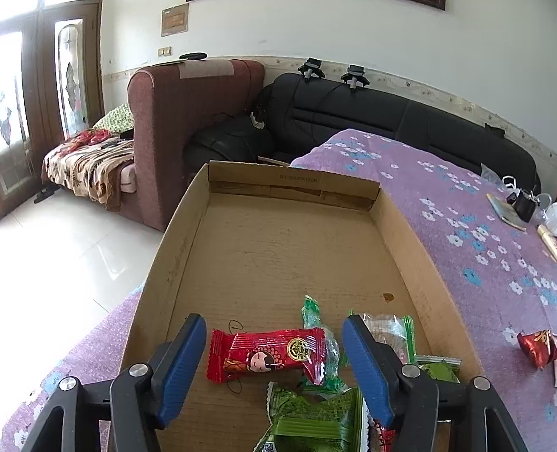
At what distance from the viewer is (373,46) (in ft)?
4.216

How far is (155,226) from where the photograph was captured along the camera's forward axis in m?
1.333

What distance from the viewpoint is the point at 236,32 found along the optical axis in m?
1.546

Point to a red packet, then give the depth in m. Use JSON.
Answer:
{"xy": [265, 354], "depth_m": 0.125}

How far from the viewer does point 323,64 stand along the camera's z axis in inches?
57.62

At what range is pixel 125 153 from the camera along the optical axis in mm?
1363

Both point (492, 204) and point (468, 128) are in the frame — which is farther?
point (468, 128)

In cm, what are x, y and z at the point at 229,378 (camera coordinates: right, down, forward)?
(-2.8, 8.6, 12.8)

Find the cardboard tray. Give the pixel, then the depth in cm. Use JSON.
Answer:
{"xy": [401, 229], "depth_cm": 24.1}

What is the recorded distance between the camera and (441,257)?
0.848 feet

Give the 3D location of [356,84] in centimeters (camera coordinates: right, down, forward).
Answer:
(45.3, -84.4, 132.4)

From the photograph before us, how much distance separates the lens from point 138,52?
189.5 centimetres

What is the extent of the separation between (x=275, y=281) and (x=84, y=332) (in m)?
1.118

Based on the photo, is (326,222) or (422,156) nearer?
(326,222)

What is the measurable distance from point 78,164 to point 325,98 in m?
1.666

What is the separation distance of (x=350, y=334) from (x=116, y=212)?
1.772 meters

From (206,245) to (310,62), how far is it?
5.310ft

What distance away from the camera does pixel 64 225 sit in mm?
1382

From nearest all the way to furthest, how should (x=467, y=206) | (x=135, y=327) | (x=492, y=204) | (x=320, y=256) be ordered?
(x=135, y=327), (x=320, y=256), (x=467, y=206), (x=492, y=204)
